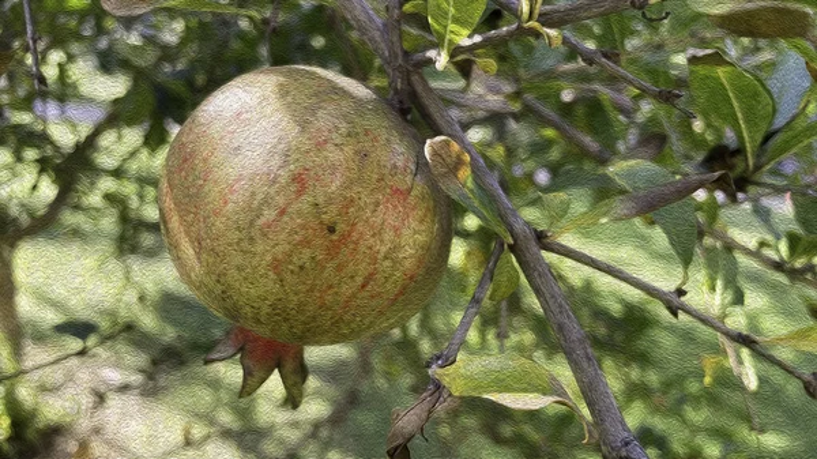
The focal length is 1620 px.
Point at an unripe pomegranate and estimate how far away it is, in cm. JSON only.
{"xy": [301, 217], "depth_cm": 43.7}
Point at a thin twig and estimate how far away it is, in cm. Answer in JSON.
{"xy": [625, 75], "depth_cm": 43.4}
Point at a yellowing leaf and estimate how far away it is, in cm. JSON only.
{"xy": [462, 181], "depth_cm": 41.7}
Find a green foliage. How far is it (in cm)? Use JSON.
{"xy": [731, 100], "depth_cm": 49.9}
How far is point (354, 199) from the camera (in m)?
0.441
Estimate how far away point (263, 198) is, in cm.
43.7
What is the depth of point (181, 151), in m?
0.457
